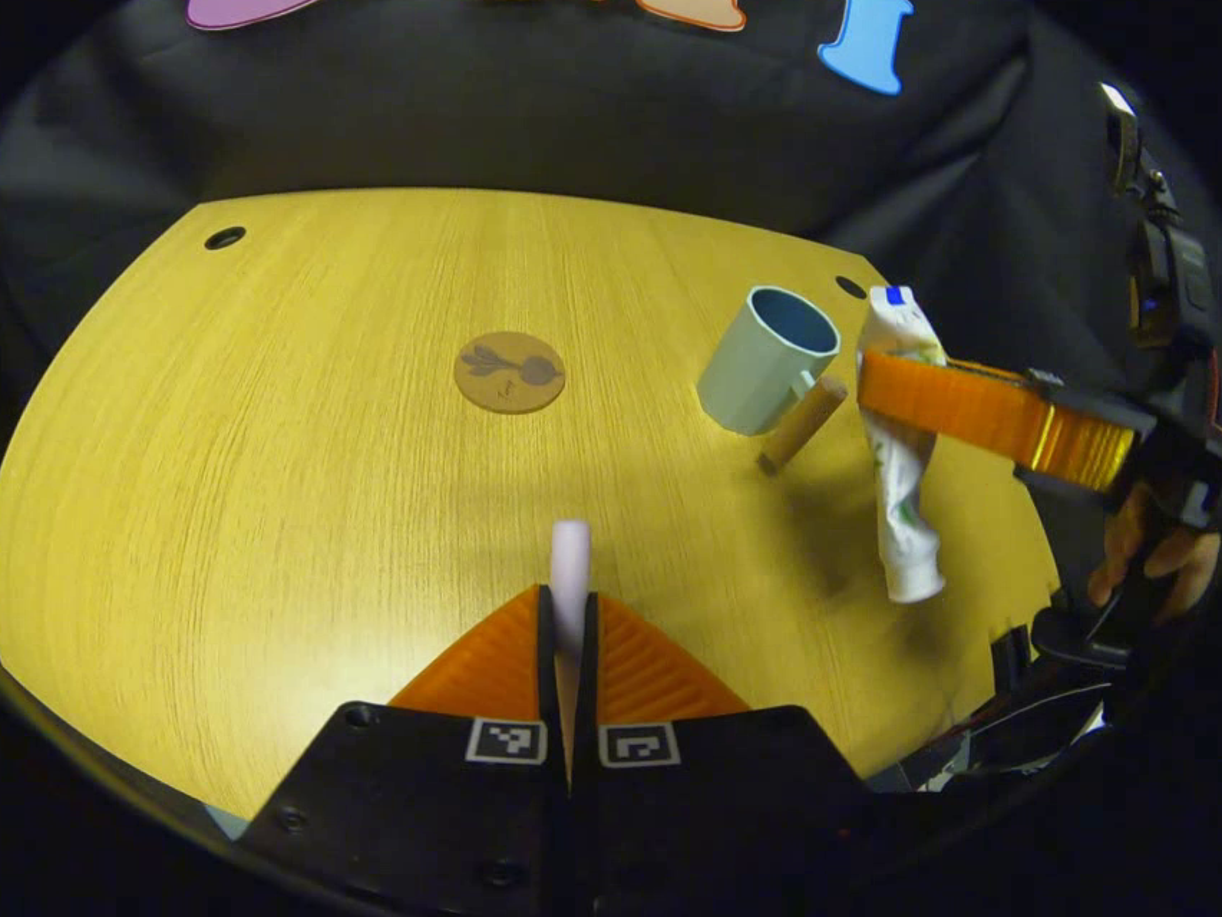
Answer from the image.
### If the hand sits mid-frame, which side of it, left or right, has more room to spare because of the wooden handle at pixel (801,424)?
left

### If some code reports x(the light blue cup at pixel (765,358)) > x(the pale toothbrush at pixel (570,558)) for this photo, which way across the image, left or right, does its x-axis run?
right

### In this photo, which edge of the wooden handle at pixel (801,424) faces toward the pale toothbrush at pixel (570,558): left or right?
left

